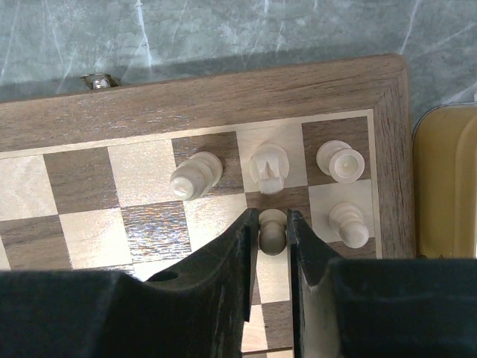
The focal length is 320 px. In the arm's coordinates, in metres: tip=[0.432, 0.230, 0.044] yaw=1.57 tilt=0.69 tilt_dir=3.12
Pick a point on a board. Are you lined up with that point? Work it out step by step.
Board: pixel (71, 206)
Going straight down, the gripper lands at: (272, 218)
Error right in the picture ~ -0.098 m
Error up in the picture ~ 0.003 m
Picture right, in the arm's axes = (cos(yaw), sin(yaw)) = (cos(1.57), sin(1.57)) = (0.001, 1.000)
Picture up, in the arm's axes = (-sin(yaw), cos(yaw)) = (-1.000, 0.001)
Move = error right * picture right + error up * picture up = -0.098 * (0.001, 1.000) + 0.003 * (-1.000, 0.001) = (-0.003, -0.098) m
Goal = tip + move = (0.432, 0.230) + (-0.003, -0.098) = (0.429, 0.132) m
Distance to move = sqrt((-0.003)**2 + (-0.098)**2) = 0.098 m
Lined up (within 0.02 m)? 0.098 >= 0.02, so no
